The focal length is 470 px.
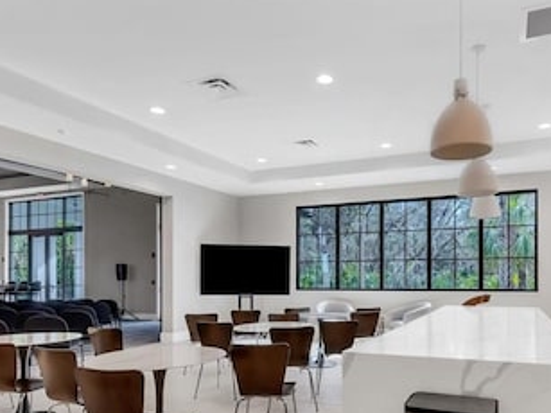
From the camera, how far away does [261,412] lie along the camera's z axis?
429cm

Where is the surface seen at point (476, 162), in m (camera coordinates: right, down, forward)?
(2.15, -0.46, 4.83)

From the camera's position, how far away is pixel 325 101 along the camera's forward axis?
19.0 feet

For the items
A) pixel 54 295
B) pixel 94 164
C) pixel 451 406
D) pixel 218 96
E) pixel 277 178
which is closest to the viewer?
pixel 451 406

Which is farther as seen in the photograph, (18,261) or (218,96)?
(18,261)

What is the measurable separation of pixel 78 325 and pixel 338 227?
204 inches

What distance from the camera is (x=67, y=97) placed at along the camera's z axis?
5996 millimetres

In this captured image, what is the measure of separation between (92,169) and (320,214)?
14.6 ft

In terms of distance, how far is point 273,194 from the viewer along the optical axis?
35.1ft

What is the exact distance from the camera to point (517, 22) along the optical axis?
12.6 ft

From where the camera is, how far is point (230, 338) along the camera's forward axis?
5077mm

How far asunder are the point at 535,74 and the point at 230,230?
24.0 ft

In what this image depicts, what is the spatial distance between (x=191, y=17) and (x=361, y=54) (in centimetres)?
153

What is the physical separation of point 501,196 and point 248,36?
6.02m

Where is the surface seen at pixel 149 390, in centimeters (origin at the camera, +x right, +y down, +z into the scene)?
(-133, 202, 510)

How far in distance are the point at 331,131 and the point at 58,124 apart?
3.45 m

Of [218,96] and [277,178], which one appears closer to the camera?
[218,96]

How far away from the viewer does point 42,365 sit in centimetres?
329

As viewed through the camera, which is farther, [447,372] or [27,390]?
[27,390]

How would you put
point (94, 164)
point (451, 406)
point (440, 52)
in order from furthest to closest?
point (94, 164) > point (440, 52) > point (451, 406)

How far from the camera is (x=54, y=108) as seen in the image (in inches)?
230

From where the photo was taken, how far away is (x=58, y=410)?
4686mm

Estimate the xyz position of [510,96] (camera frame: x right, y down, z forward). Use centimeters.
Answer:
(274, -126, 531)
